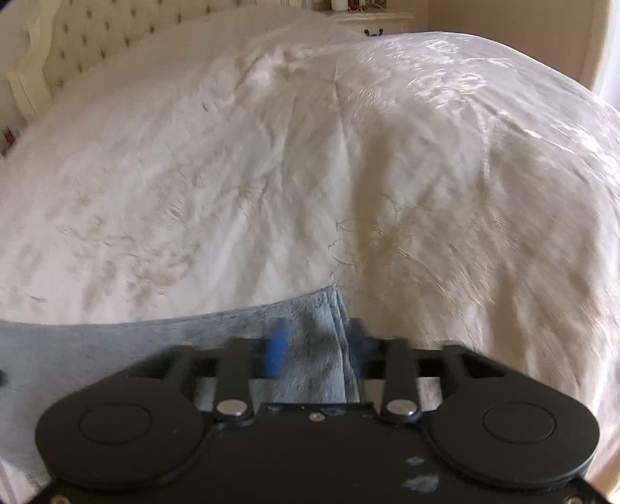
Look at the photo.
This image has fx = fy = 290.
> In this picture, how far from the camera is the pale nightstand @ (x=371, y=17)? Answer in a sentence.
It's about 1240 mm away.
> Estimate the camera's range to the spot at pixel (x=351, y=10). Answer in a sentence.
It's about 1295 mm away.
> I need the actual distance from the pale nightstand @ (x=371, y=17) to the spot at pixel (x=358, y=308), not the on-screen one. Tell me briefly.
Around 1780 mm.
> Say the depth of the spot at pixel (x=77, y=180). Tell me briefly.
Around 337 mm.
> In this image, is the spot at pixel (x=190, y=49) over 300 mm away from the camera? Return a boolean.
true
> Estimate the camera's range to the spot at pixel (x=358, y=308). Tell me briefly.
Looks like 183 mm.
